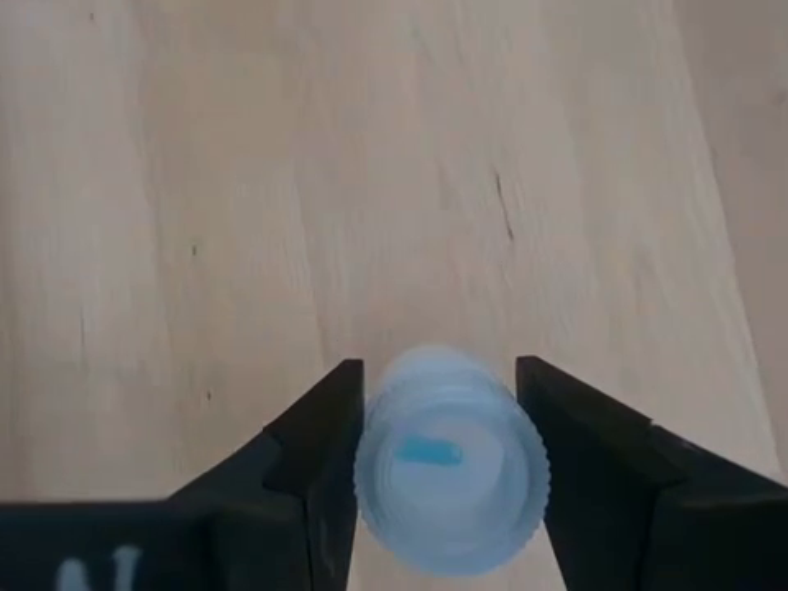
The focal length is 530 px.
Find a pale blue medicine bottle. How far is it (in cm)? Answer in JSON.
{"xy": [447, 481], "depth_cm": 8.1}
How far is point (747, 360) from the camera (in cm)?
17.2
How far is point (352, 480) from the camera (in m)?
0.083
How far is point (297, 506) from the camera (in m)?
0.056
